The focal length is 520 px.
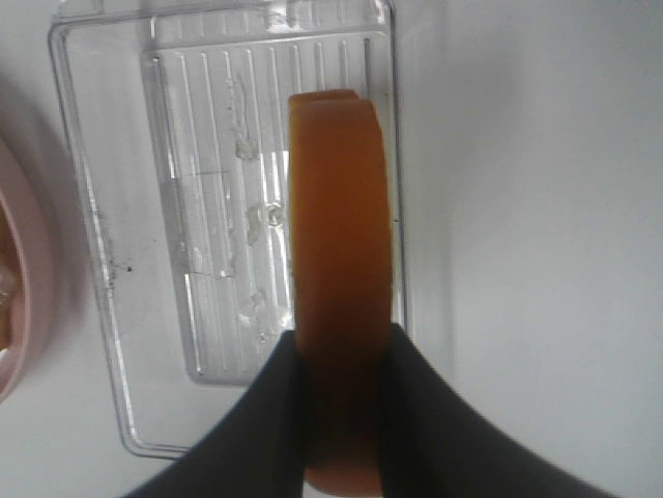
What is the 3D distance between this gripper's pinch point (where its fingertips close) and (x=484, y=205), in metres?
0.14

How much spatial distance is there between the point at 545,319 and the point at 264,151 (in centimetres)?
15.0

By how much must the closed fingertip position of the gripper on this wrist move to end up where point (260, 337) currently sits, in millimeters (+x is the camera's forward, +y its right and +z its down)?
(148, -37, 25)

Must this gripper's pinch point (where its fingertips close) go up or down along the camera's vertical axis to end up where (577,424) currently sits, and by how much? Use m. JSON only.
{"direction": "down", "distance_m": 0.060}

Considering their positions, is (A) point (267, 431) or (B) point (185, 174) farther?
(B) point (185, 174)

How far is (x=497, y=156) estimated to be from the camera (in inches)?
8.84

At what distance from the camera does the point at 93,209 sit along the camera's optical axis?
10.71 inches

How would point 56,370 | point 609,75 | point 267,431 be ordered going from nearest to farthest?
point 267,431 < point 609,75 < point 56,370

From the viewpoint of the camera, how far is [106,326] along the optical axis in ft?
0.94

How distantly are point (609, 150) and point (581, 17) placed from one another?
5.4 centimetres

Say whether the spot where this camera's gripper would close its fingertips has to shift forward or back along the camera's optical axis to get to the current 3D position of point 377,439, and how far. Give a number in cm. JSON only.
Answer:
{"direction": "back", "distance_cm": 2.0}

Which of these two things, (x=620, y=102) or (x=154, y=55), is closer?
(x=620, y=102)

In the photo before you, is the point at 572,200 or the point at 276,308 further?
the point at 276,308

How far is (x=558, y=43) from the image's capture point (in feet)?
0.69

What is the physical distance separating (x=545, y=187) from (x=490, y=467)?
18.0cm

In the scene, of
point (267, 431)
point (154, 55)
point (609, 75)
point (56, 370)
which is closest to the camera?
point (267, 431)

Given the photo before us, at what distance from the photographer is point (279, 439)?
75 millimetres

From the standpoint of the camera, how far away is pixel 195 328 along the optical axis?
0.903 feet

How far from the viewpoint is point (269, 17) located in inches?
9.01

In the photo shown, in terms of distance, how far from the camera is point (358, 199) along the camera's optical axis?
0.301 feet

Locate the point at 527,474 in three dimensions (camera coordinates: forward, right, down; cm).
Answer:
(6.4, 2.4, 3.0)

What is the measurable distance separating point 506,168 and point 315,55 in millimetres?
97

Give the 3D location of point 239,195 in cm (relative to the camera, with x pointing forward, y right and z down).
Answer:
(25.3, -4.5, -1.7)

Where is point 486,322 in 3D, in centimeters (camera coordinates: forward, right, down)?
(24.2, 7.2, 4.3)

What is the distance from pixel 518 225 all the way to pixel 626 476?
13.1 cm

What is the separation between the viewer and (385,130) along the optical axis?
0.23 m

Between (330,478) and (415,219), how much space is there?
5.99 inches
